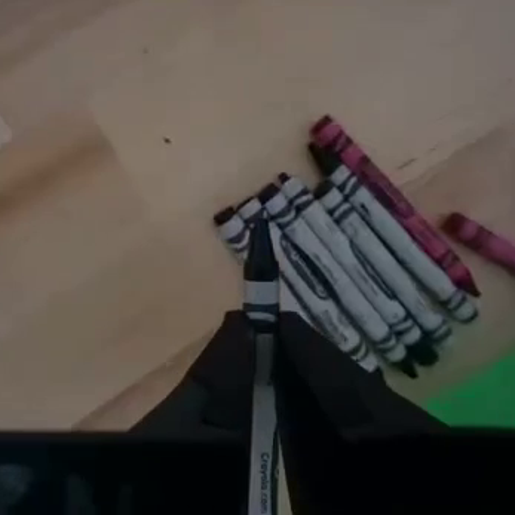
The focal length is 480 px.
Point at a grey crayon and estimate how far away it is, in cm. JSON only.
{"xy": [432, 322], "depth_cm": 17.9}
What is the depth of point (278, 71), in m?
0.174
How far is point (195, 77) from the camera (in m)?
0.169
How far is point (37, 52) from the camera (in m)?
0.160
